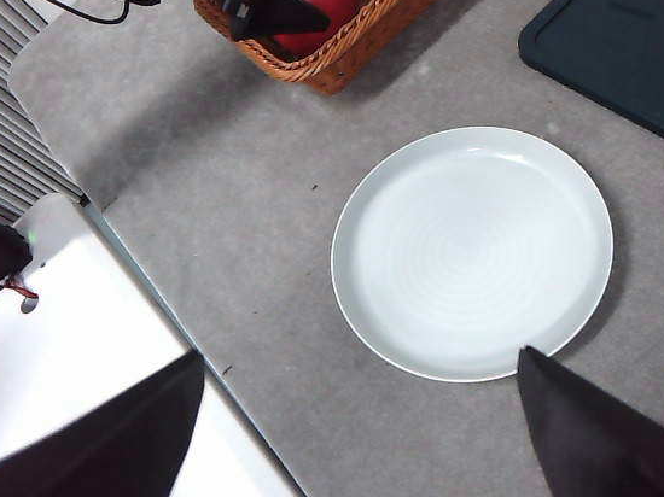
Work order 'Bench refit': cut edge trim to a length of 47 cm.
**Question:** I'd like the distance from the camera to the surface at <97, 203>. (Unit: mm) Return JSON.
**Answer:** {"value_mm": 537}

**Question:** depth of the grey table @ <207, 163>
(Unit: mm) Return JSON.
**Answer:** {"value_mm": 504}

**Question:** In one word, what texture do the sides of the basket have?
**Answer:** Woven

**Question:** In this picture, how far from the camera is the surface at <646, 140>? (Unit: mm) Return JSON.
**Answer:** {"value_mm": 357}

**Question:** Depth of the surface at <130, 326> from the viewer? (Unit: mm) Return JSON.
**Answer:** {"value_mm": 458}

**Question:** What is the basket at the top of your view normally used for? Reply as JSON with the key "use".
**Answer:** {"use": "holding or carrying items"}

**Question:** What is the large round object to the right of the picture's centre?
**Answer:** It is a plate.

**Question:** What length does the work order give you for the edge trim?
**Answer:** The edge trim should be cut to 47 cm.

